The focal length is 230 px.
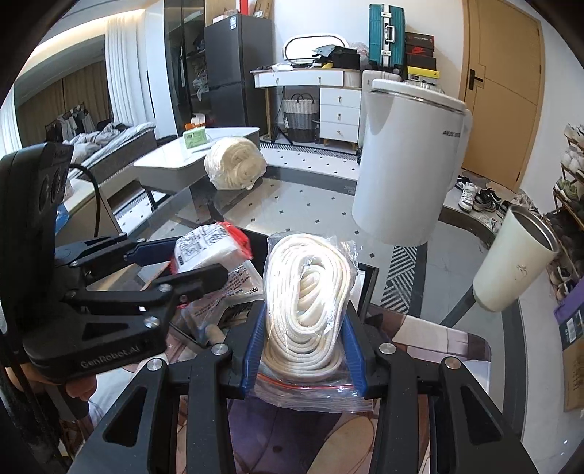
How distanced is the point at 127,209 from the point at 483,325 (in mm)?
1942

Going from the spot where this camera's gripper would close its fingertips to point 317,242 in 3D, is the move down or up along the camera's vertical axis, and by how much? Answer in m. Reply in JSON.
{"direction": "up", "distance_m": 0.043}

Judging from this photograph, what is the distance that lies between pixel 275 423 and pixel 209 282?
0.135 metres

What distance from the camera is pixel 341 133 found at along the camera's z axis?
1714 millimetres

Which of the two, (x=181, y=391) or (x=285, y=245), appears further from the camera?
(x=285, y=245)

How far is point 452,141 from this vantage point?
199 millimetres

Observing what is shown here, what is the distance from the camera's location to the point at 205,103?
1.971 metres

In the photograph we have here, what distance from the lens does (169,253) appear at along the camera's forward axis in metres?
0.161

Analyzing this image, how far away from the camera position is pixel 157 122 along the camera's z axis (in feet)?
7.688

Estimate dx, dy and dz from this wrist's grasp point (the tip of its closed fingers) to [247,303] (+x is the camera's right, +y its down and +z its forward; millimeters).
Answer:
(-48, 6, 53)

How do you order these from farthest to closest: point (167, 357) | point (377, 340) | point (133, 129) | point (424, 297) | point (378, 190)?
1. point (133, 129)
2. point (378, 190)
3. point (424, 297)
4. point (167, 357)
5. point (377, 340)

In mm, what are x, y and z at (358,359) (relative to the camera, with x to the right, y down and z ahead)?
(22, 42, 78)

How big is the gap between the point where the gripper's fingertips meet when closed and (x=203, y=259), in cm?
7.6

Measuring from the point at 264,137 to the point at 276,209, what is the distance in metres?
2.142

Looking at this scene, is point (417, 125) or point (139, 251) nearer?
point (139, 251)

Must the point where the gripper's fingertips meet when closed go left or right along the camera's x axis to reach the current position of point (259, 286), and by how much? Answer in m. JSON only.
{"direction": "left", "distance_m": 0.038}

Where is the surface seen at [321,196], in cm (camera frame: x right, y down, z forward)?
(3.5, -10.7, 41.6)

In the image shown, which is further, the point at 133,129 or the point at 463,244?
the point at 133,129

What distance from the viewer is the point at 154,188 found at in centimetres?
100.3

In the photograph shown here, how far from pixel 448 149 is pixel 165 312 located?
1.020 feet

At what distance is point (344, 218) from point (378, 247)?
0.270 ft

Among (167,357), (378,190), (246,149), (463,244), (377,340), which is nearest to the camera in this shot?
(377,340)

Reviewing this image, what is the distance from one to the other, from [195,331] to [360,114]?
1.886 m

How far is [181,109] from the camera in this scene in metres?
2.102

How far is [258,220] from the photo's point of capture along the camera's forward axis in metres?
0.357

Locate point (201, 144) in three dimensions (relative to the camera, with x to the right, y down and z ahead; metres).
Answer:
(-0.534, -0.566, 0.992)

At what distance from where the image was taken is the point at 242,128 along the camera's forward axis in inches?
46.65
